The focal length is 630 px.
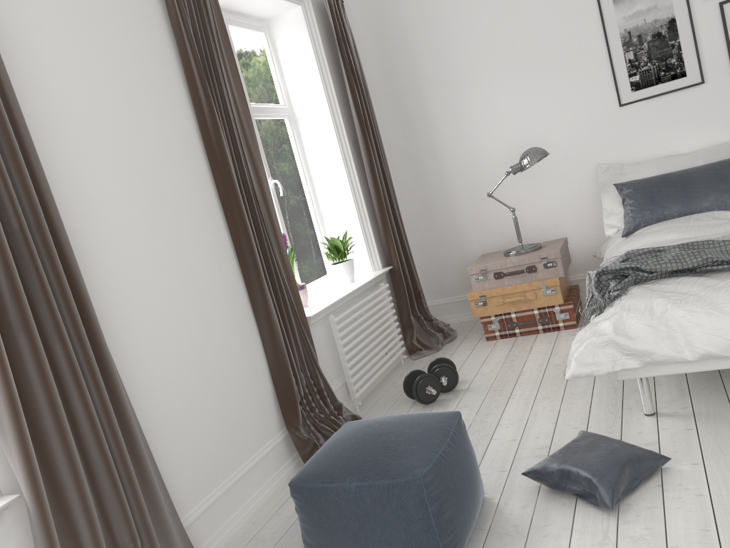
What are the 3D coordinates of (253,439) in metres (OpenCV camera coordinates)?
(-0.53, 0.78, 2.99)

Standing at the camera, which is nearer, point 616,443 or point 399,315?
point 616,443

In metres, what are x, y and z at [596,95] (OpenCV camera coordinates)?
(1.67, -1.28, 4.56)

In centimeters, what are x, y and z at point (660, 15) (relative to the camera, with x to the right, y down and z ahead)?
(201, -176, 429)

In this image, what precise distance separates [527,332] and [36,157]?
10.9ft

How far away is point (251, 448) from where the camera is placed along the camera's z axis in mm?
2961

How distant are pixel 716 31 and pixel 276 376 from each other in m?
3.64

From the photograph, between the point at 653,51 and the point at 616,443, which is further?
the point at 653,51

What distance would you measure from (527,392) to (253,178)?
1.85 m

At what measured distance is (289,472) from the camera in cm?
316

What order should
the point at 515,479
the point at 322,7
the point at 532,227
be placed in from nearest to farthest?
the point at 515,479 → the point at 322,7 → the point at 532,227

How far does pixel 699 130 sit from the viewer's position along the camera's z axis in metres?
4.36

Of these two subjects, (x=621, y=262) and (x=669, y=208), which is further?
(x=669, y=208)

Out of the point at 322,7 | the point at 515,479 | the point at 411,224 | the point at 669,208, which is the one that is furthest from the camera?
the point at 411,224

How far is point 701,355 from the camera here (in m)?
2.48

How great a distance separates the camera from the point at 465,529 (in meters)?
2.10

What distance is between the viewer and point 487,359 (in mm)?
4140

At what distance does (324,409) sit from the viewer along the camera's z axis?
3.31 meters

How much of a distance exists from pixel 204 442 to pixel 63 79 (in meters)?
1.55

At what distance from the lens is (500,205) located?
500cm

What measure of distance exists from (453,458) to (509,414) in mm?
1119

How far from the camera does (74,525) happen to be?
1.95 metres

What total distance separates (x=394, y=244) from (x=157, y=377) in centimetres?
248
